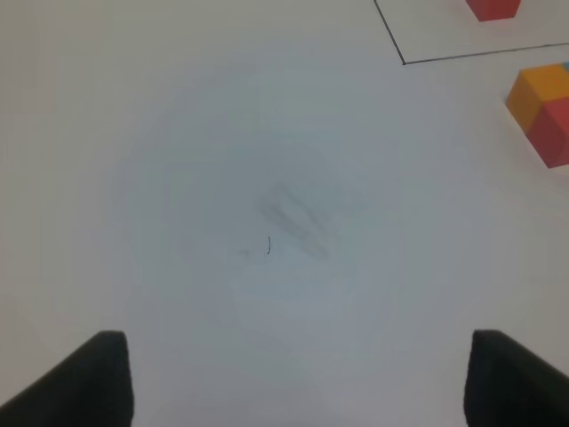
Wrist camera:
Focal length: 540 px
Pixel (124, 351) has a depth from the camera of 4.6 inches.
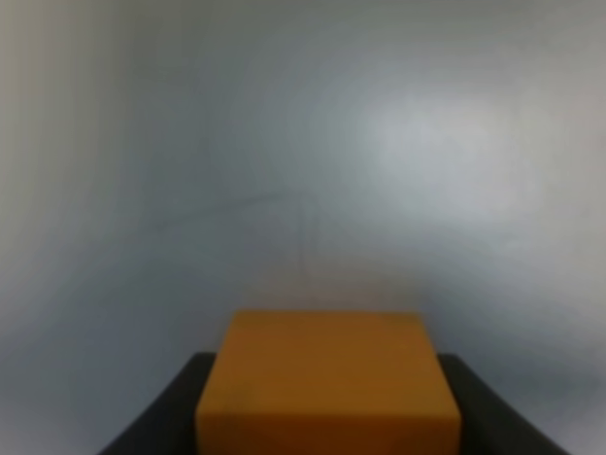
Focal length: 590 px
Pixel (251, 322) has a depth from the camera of 4.9 inches.
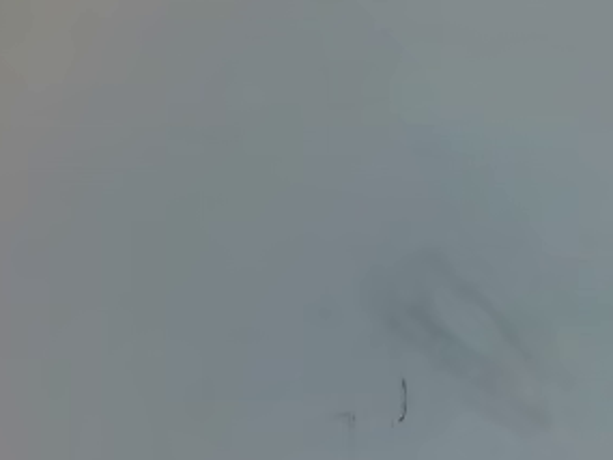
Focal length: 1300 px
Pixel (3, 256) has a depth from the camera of 17.8 inches.
